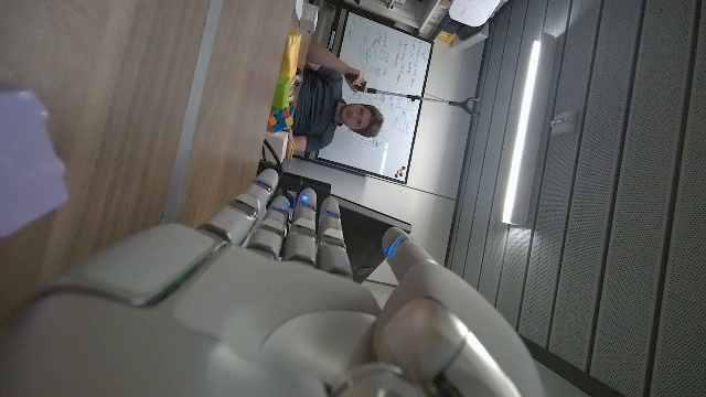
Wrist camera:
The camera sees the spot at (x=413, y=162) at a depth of 229 cm.
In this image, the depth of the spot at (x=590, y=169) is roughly 129 cm.
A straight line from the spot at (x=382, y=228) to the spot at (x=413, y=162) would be 167 cm long.
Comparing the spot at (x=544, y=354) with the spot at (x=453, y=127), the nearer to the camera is the spot at (x=544, y=354).
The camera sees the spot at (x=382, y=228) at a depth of 76 cm.
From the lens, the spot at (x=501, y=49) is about 214 cm away.
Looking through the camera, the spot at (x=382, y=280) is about 226 cm away.
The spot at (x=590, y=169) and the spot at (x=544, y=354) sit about 96 cm from each other.
